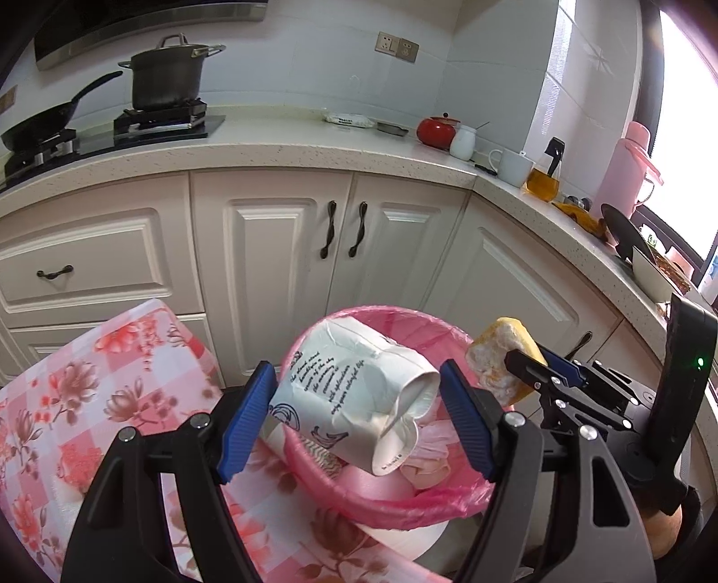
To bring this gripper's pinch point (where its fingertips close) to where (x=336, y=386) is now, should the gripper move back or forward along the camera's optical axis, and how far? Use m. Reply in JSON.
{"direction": "back", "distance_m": 0.023}

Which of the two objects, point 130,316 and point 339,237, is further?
point 339,237

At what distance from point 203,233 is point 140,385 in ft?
0.999

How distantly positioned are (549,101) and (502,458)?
1.044 metres

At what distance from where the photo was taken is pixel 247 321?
630mm

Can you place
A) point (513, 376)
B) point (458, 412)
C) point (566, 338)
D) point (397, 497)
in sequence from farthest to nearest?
point (566, 338)
point (397, 497)
point (513, 376)
point (458, 412)

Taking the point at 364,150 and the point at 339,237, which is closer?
the point at 364,150

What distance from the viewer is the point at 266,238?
508 mm

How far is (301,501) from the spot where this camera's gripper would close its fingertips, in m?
0.176

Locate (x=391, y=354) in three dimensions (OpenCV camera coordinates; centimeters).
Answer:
(1.4, 2.5, 11.3)

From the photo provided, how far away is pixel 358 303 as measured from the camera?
0.732 m

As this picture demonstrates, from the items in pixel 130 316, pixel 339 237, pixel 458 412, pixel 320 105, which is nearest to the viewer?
pixel 458 412

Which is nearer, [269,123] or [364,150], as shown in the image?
[364,150]

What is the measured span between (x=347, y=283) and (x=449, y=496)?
54.5 cm

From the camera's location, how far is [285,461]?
9.11 inches

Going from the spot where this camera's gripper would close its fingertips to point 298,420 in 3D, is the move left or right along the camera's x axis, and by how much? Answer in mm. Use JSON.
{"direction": "left", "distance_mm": 25}

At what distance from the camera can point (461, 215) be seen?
24.99 inches

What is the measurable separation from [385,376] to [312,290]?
0.550 meters

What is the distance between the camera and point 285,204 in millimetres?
478

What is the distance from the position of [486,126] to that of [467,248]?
0.495 m

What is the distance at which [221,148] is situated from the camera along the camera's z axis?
0.340 metres

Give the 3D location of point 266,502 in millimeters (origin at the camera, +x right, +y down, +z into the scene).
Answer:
(-83, 188, 190)

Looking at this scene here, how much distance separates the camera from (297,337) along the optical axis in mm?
730

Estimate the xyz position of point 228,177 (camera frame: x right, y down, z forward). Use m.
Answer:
(-0.216, -0.196, 0.397)

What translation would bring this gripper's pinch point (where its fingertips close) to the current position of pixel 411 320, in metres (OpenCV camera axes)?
(0.066, -0.003, 0.206)

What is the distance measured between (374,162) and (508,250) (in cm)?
33.4

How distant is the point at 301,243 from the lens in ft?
1.795
